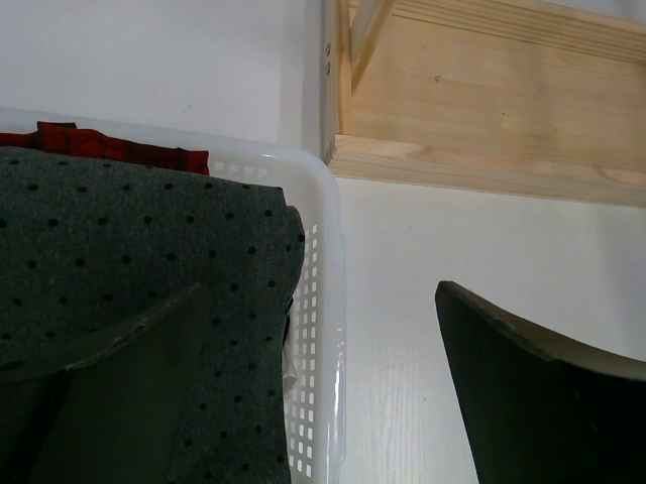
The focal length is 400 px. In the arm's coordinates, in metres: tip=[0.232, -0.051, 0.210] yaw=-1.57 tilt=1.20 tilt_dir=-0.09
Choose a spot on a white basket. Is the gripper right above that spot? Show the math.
White basket: at (324, 303)
Going straight down, the gripper lands at: (286, 316)
Error right in the image ≈ 0.026 m
Error up in the image ≈ 0.010 m
Image right, in the arm's axes = (cos(yaw), sin(yaw)) = (cos(-1.57), sin(-1.57)) = (0.001, -1.000)
Image up, in the arm's axes = (-sin(yaw), cos(yaw)) = (1.000, 0.001)
Move = error right × image right + error up × image up = 0.026 × (0.001, -1.000) + 0.010 × (1.000, 0.001) = (0.010, -0.026) m
Goal = tip + move = (0.232, -0.051) + (0.010, -0.026) = (0.242, -0.077) m
Distance to move = √(0.010² + (-0.026)²) = 0.028 m
Lined up (within 0.02 m)? 0.028 ≥ 0.02, so no
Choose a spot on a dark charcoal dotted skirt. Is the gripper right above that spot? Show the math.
Dark charcoal dotted skirt: at (131, 252)
Going straight down, the gripper lands at: (286, 316)
Error right in the image ≈ -0.085 m
Error up in the image ≈ 0.029 m
Image right, in the arm's axes = (cos(yaw), sin(yaw)) = (cos(-1.57), sin(-1.57)) = (0.001, -1.000)
Image up, in the arm's axes = (-sin(yaw), cos(yaw)) = (1.000, 0.001)
Move = error right × image right + error up × image up = -0.085 × (0.001, -1.000) + 0.029 × (1.000, 0.001) = (0.029, 0.085) m
Goal = tip + move = (0.232, -0.051) + (0.029, 0.085) = (0.261, 0.034) m
Distance to move = √(0.029² + 0.085²) = 0.090 m
Lined up (within 0.02 m)? 0.090 ≥ 0.02, so no
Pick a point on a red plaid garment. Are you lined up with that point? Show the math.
Red plaid garment: at (101, 147)
Going straight down, the gripper lands at: (286, 316)
Error right in the image ≈ -0.118 m
Error up in the image ≈ 0.103 m
Image right, in the arm's axes = (cos(yaw), sin(yaw)) = (cos(-1.57), sin(-1.57)) = (0.001, -1.000)
Image up, in the arm's axes = (-sin(yaw), cos(yaw)) = (1.000, 0.001)
Move = error right × image right + error up × image up = -0.118 × (0.001, -1.000) + 0.103 × (1.000, 0.001) = (0.103, 0.118) m
Goal = tip + move = (0.232, -0.051) + (0.103, 0.118) = (0.335, 0.067) m
Distance to move = √(0.103² + 0.118²) = 0.157 m
Lined up (within 0.02 m)? 0.157 ≥ 0.02, so no
